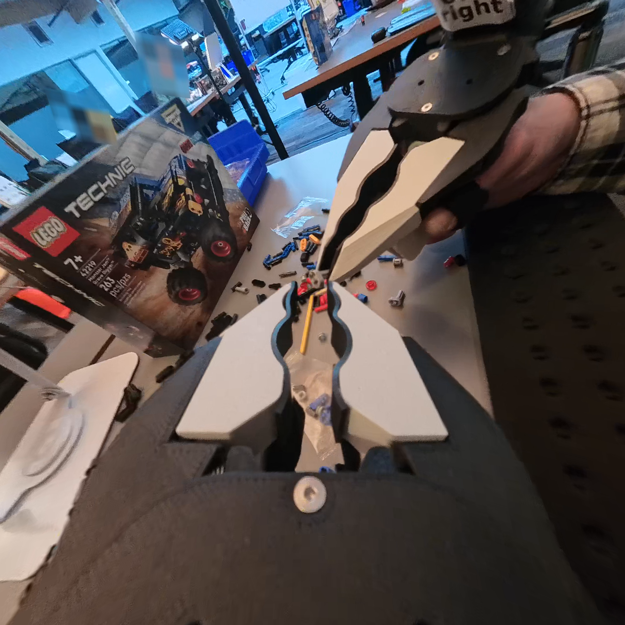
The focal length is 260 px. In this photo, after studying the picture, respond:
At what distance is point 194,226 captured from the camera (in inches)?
13.17

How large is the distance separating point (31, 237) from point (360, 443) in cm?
28.3

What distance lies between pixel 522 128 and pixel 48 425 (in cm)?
56.0

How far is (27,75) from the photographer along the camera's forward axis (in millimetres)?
4707

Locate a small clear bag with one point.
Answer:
(313, 395)

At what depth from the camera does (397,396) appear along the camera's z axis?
0.07 meters

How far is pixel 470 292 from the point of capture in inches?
8.68

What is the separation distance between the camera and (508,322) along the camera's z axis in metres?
0.17

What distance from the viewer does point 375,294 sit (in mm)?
260

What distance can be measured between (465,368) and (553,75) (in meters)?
1.34

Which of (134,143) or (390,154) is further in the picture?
(134,143)

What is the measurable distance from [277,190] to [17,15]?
8.04m

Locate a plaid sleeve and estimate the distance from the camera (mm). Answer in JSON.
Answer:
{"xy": [594, 132], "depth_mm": 178}

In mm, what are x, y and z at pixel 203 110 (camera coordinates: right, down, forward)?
(-978, -1818, 2356)

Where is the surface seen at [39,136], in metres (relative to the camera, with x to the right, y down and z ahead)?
(-5.193, -3.337, 4.983)

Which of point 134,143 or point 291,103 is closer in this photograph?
point 134,143

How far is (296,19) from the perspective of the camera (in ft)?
13.63

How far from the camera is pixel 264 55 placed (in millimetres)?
4947

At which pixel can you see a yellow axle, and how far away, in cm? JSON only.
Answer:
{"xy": [307, 322], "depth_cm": 26.7}

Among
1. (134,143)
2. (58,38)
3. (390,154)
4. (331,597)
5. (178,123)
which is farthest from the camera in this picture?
(58,38)
